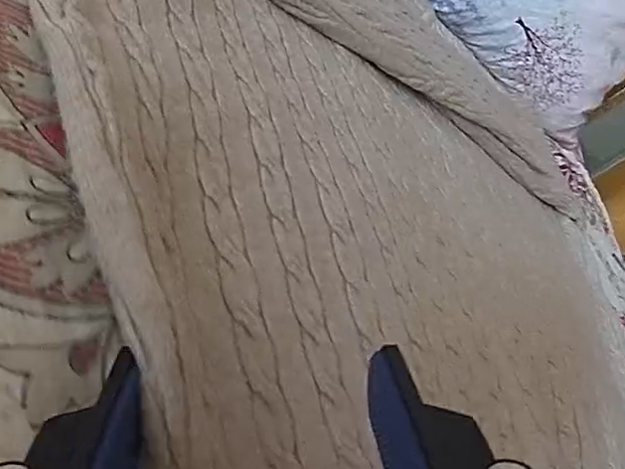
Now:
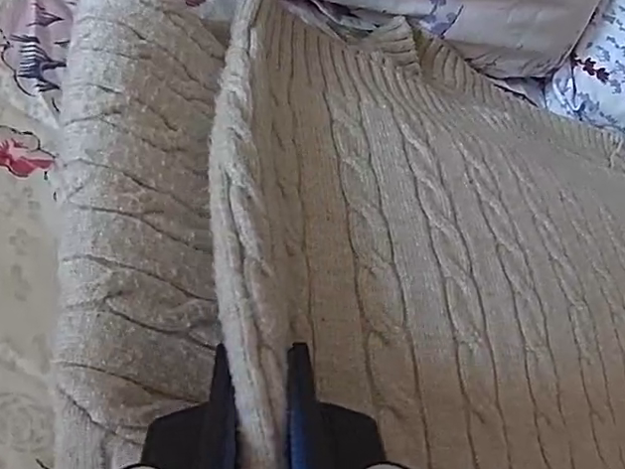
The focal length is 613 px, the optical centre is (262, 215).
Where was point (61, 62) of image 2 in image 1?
out of view
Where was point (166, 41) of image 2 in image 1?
out of view
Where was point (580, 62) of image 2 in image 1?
out of view
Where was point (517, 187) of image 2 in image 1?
out of view
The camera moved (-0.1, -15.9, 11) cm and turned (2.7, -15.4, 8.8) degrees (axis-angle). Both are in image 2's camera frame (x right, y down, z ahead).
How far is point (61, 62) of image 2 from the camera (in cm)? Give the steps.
Same point in image 1: out of view, so can't triangulate
Estimated depth ≈ 18.4 cm
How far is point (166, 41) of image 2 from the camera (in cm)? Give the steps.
Same point in image 1: out of view, so can't triangulate
Estimated depth ≈ 17.1 cm
